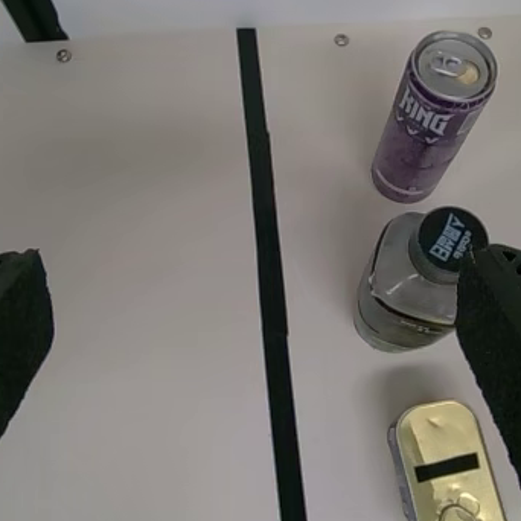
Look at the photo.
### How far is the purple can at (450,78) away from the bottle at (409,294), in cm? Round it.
That's roughly 14 cm.

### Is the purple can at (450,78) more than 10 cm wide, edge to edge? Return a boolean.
false

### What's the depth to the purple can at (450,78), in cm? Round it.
Maybe 37 cm.

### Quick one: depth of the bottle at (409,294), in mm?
Close to 341 mm.

